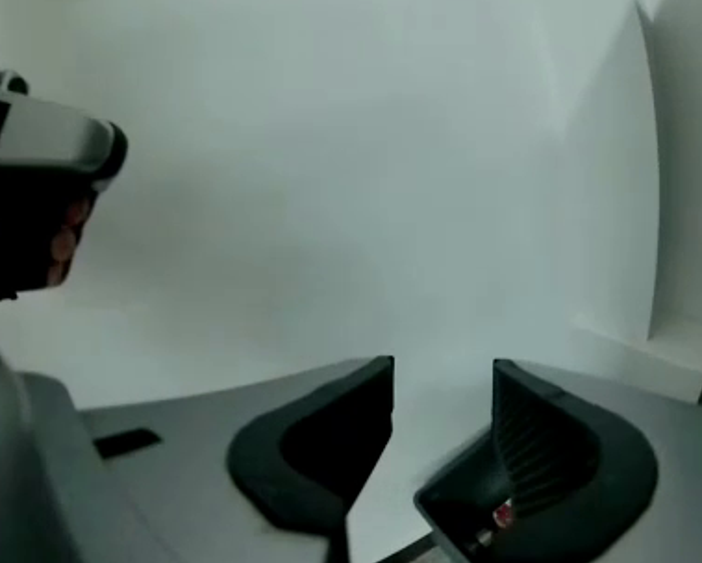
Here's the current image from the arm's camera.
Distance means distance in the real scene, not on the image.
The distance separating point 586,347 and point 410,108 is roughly 48.2 centimeters.
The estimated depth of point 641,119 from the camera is 16.9 centimeters.
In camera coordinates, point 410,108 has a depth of 25.4 centimeters.
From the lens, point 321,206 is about 27.3 centimeters away.
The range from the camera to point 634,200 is 22.2 centimeters.
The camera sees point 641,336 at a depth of 28.0 centimeters.
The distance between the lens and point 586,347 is 37.5 centimeters.
